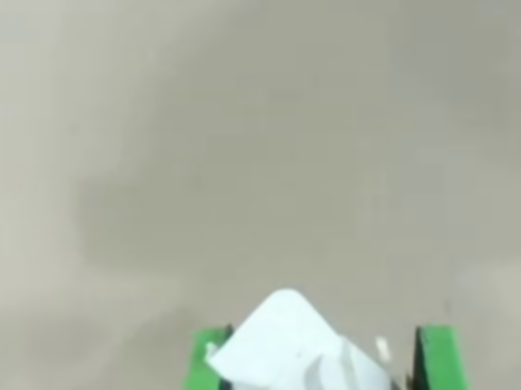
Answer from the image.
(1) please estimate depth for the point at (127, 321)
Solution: 0.218 meters
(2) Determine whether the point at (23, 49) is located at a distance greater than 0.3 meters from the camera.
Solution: no
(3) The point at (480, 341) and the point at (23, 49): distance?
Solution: 0.167 meters
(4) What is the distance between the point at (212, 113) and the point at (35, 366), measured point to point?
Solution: 0.113 meters
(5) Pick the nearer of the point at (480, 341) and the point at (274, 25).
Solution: the point at (274, 25)
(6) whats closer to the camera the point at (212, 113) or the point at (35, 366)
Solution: the point at (212, 113)
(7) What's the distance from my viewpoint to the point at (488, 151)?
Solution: 0.187 meters
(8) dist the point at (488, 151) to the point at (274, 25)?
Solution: 0.069 meters
